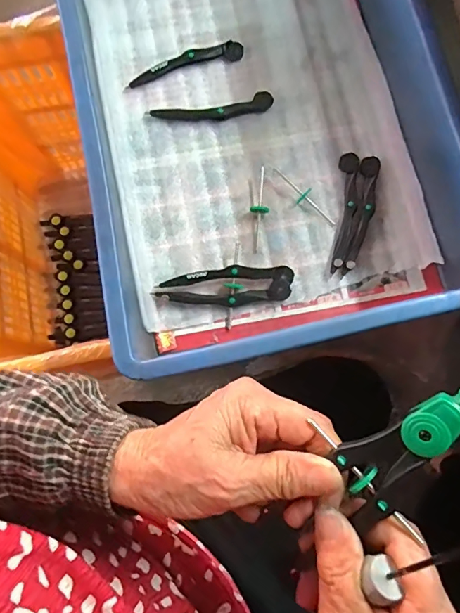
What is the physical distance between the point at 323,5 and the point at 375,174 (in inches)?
7.50

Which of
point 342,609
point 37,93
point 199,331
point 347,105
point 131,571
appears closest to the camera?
point 342,609

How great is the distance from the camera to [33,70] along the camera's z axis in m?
0.48

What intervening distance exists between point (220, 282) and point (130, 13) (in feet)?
0.95

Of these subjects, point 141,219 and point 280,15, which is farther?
point 280,15

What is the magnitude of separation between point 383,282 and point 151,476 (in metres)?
0.26

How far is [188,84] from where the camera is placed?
41.2 cm

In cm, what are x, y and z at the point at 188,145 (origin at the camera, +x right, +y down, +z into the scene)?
(-3.9, -14.8, 39.7)

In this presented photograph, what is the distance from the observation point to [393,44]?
384mm

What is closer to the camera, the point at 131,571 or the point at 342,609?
the point at 342,609

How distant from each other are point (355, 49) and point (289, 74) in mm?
70

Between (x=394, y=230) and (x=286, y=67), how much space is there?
0.19 metres

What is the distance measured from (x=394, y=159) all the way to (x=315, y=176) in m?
0.07

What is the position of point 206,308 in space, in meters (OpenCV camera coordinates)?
(-0.020, 0.002, 0.370)

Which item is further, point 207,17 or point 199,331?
point 207,17

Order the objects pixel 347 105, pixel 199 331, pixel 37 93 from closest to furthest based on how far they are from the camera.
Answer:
1. pixel 199 331
2. pixel 347 105
3. pixel 37 93

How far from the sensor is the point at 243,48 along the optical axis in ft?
1.37

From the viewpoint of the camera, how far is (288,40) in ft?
1.39

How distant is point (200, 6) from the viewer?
43.0 centimetres

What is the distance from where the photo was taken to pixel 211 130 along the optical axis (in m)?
0.40

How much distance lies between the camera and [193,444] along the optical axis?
21.0 cm

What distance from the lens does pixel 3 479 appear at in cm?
23.5

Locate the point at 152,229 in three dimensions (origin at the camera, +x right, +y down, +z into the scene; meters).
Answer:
(-0.069, -0.069, 0.384)
